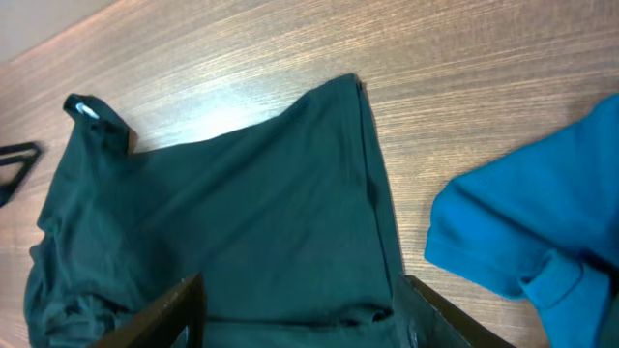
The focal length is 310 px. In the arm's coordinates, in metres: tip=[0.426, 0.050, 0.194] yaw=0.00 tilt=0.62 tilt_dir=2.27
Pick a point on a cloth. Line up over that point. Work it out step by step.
Cloth: pixel (254, 207)
Going straight down, the gripper lands at: (402, 219)
Offset right in the picture ≈ -0.159 m
Offset up in the picture ≈ 0.005 m
Picture right, in the arm's axes = (cos(yaw), sin(yaw)) = (cos(0.00), sin(0.00)) = (1.000, 0.000)
Picture up, in the arm's axes = (-sin(yaw), cos(yaw)) = (0.000, 1.000)
Move = offset right × picture right + offset up × picture up = -0.159 × (1.000, 0.000) + 0.005 × (0.000, 1.000) = (-0.159, 0.005) m
Goal = tip + move = (0.426, 0.050) + (-0.159, 0.005) = (0.267, 0.055) m
Length of the move = √((-0.159)² + 0.005²) = 0.159 m
Lined up before moving (within 0.02 m)? 0.159 ≥ 0.02, so no
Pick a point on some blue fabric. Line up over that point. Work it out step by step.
Blue fabric: pixel (525, 213)
Going straight down, the gripper lands at: (402, 219)
Offset right in the picture ≈ 0.091 m
Offset up in the picture ≈ 0.011 m
Picture right, in the arm's axes = (cos(yaw), sin(yaw)) = (cos(0.00), sin(0.00)) = (1.000, 0.000)
Picture up, in the arm's axes = (-sin(yaw), cos(yaw)) = (0.000, 1.000)
Move = offset right × picture right + offset up × picture up = 0.091 × (1.000, 0.000) + 0.011 × (0.000, 1.000) = (0.091, 0.011) m
Goal = tip + move = (0.426, 0.050) + (0.091, 0.011) = (0.517, 0.061) m
Length of the move = √(0.091² + 0.011²) = 0.092 m
Lined up before moving (within 0.02 m)? 0.092 ≥ 0.02, so no
